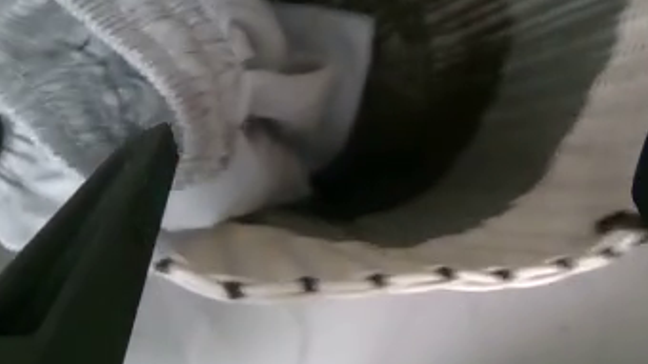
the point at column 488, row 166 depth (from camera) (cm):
57
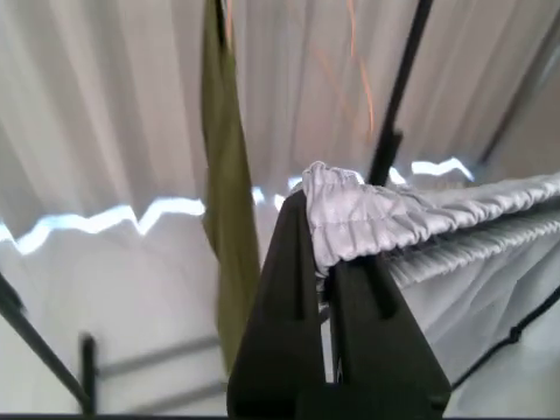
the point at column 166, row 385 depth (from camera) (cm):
104
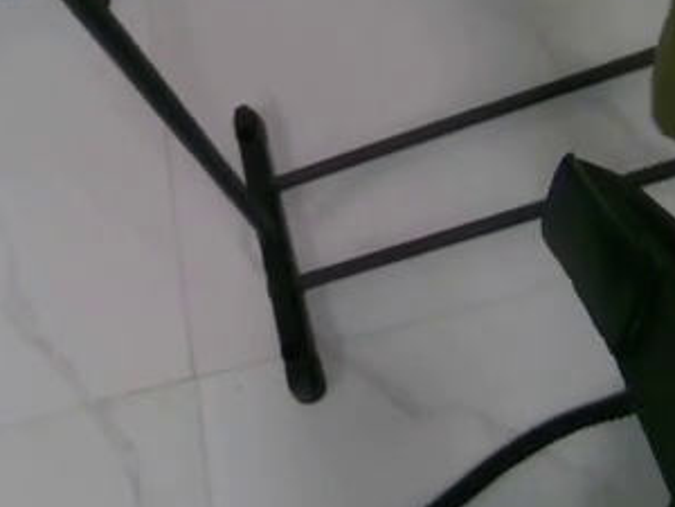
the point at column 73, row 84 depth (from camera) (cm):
111
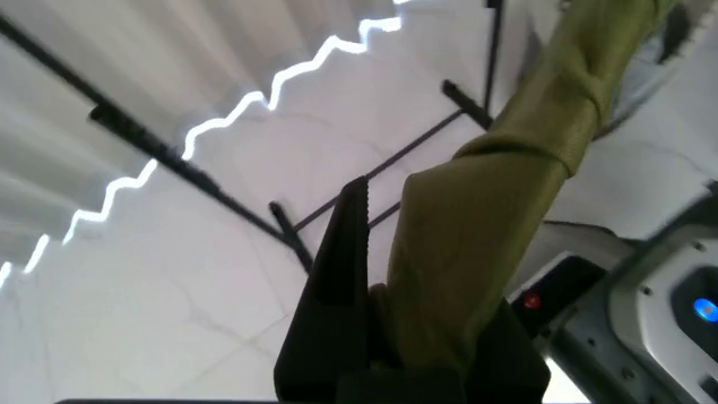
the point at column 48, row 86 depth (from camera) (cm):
103
